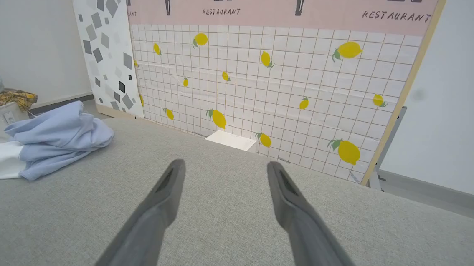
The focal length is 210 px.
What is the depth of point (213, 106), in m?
1.028
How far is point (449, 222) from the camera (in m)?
0.293
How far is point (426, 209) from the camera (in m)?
0.315
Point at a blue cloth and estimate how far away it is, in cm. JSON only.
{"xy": [65, 134], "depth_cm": 35.3}
